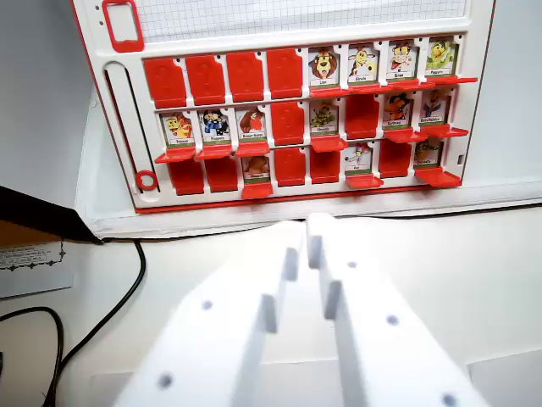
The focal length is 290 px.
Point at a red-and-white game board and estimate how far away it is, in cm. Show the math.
Position in the image: (288, 103)
Opposite edges: (103, 106), (475, 106)
Span in pixels = 475 - 103 = 372 px
True span ≈ 31.5 cm
Depth = focal length * true span / span in pixels = 290 * 31.5 / 372 = 24.6 cm
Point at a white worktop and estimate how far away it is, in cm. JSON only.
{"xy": [475, 254], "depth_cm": 27.7}
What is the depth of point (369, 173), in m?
0.279
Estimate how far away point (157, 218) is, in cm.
28.6
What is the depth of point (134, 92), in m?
0.241
